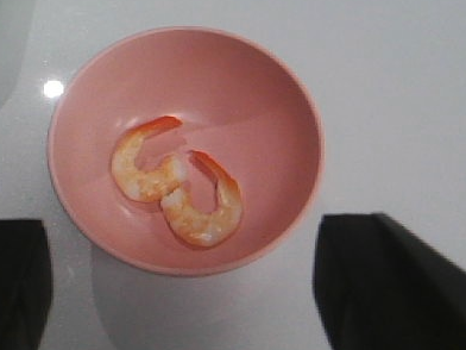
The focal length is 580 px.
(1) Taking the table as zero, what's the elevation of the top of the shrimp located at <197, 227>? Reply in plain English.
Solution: It reaches 1.5 centimetres.
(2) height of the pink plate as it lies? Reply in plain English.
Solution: It's 5.7 centimetres tall.
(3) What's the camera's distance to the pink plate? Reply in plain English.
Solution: It's roughly 33.8 centimetres from the lens.
